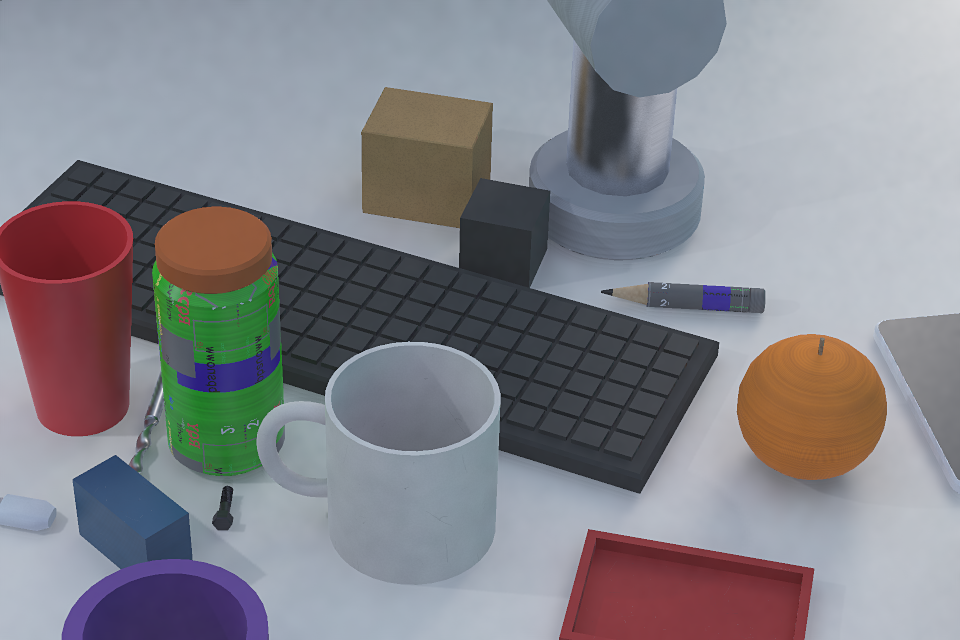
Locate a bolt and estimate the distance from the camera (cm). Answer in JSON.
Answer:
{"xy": [223, 513], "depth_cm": 108.5}

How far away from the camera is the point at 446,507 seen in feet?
3.388

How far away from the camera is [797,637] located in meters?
1.024

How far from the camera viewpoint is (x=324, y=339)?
46.82 inches

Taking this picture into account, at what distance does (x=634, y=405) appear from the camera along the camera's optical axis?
3.773 ft

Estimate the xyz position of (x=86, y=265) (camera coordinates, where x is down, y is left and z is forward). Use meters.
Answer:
(-0.030, 0.216, 1.140)

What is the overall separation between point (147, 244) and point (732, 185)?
0.379m

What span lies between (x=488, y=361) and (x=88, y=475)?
0.792 ft

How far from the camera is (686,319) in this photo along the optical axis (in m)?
1.239

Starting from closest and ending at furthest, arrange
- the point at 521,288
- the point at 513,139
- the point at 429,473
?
1. the point at 429,473
2. the point at 521,288
3. the point at 513,139

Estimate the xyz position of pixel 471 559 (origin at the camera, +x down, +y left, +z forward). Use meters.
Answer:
(0.123, 0.004, 1.068)

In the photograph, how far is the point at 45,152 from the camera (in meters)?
1.363

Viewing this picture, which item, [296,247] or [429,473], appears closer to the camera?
[429,473]

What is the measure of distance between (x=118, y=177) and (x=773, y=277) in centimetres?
41.5

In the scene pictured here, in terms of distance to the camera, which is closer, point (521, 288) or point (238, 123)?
point (521, 288)

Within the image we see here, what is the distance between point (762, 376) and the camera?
3.614 ft

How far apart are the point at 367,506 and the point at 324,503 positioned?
0.077 m

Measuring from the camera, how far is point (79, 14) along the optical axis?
1.504 metres

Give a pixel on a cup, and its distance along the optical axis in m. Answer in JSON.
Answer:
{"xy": [71, 314], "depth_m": 1.081}
